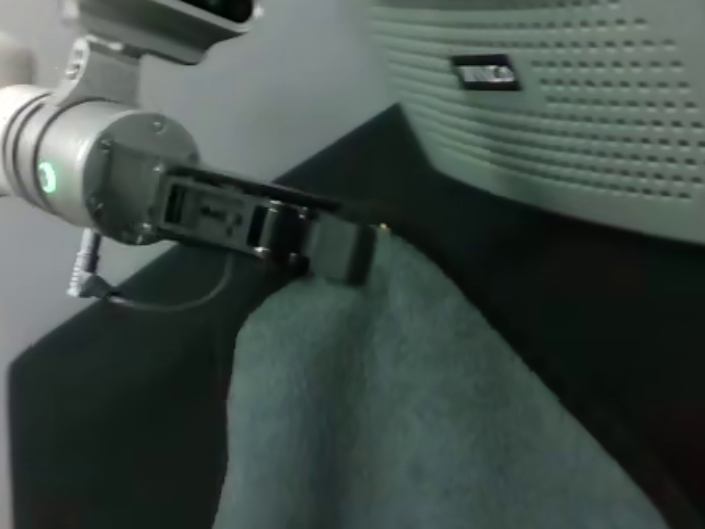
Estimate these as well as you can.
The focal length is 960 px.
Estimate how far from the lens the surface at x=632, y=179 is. About 47.4 centimetres.
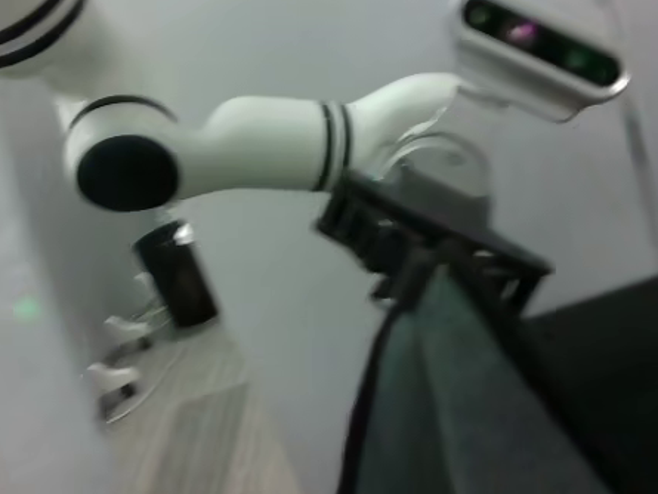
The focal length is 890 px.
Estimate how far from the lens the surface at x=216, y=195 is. About 80.7 centimetres.
